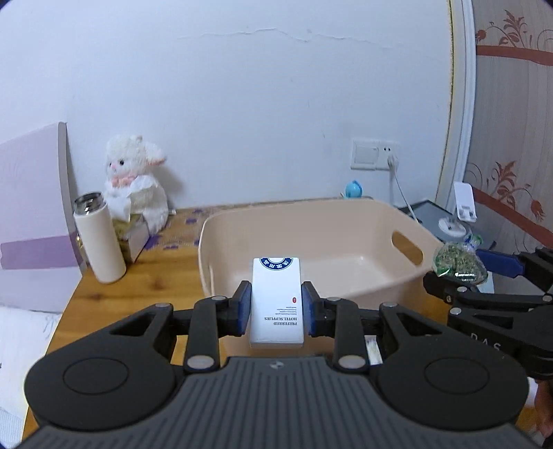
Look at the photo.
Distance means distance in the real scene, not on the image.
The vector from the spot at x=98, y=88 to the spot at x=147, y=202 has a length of 331 millimetres.
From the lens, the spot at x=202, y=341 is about 70 millimetres away.
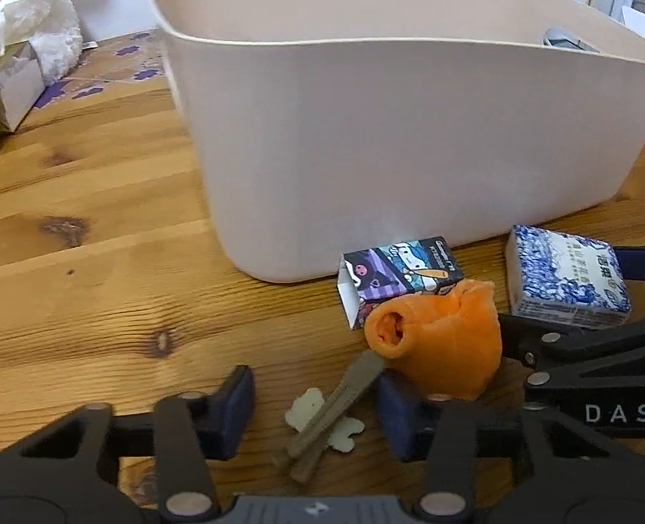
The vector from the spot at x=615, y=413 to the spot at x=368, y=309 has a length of 100 millimetres.
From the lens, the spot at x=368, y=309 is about 170 millimetres away.
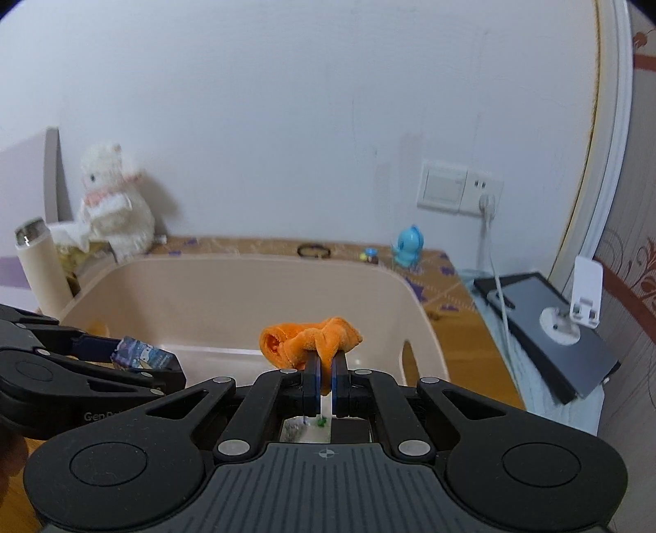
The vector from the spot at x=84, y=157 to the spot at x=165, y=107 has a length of 176 millimetres.
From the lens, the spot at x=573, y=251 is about 554 millimetres away.
